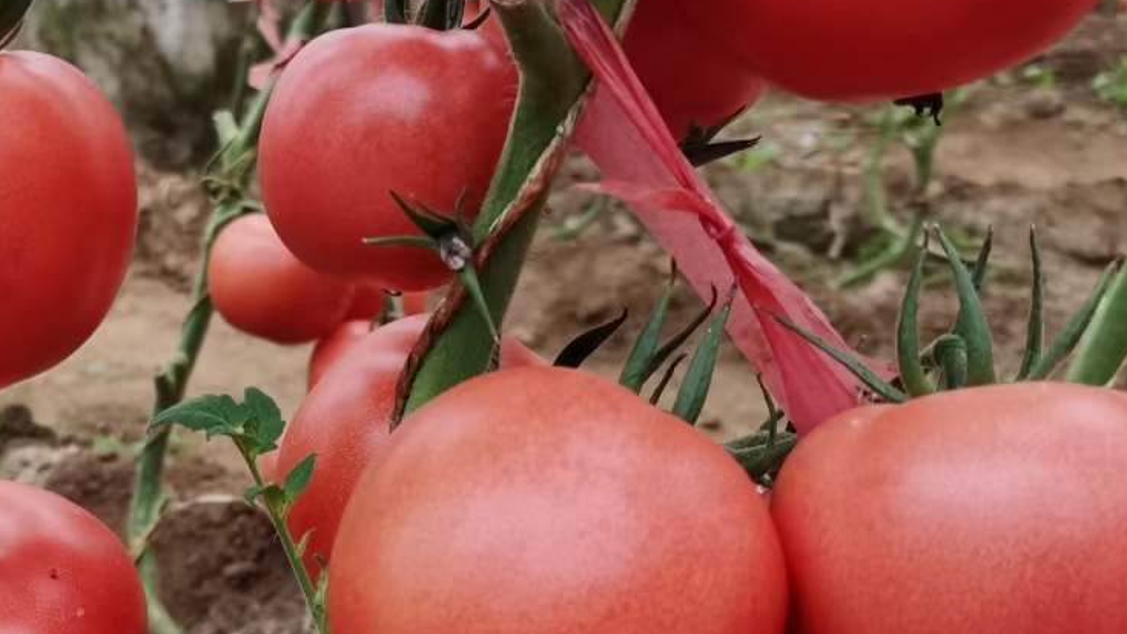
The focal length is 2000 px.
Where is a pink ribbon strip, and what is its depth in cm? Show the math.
Location: (700, 229)
Edges: (558, 3), (832, 415)
Size in the image = √((832 − 558)² + (415 − 3)²) = 495 px
Physical size ≈ 8.5 cm
Depth = focal length × physical size / size in the image = 2000 × 8.5 / 495 = 34.3 cm
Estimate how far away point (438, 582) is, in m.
0.316
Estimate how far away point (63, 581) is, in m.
0.433
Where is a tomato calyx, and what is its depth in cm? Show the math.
Location: (968, 326)
Edges: (817, 347), (1109, 286)
Size in the image = √((1109 − 817)² + (347 − 286)²) = 298 px
Physical size ≈ 5.3 cm
Depth = focal length × physical size / size in the image = 2000 × 5.3 / 298 = 35.6 cm
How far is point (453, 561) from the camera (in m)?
0.316
